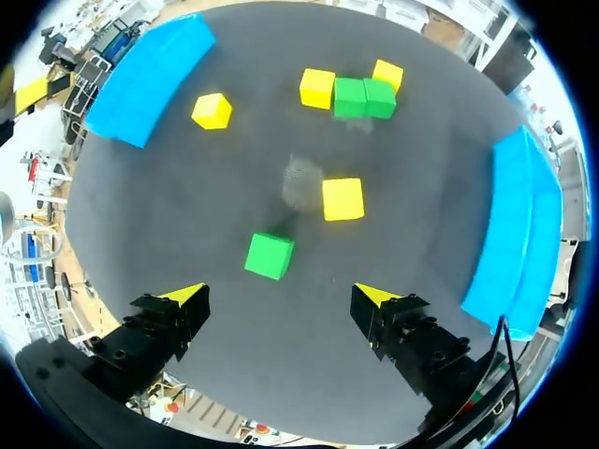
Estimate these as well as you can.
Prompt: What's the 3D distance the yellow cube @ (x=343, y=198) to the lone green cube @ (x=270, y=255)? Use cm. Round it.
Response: 7

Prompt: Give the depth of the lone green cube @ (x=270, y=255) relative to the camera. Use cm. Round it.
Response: 15

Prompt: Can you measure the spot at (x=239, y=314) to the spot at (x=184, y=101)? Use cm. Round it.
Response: 27

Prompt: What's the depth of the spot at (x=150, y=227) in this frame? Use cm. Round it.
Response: 20

